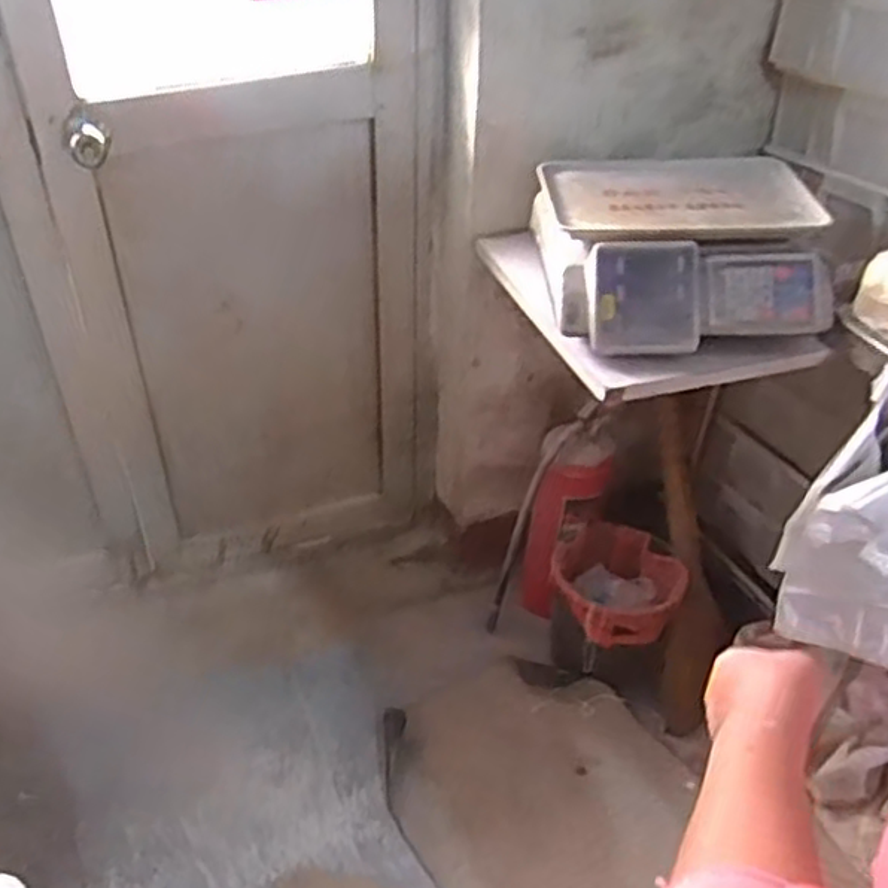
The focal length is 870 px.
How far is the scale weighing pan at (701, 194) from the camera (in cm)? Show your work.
Opposite edges: (550, 203), (816, 196)
Physical span ≈ 35.2 cm
Span in pixels = sqrt((816 - 550)^2 + (203 - 196)^2) = 266 px
Distance from the camera = focal length * physical span / span in pixels = 870 * 35.2 / 266 = 115.1 cm
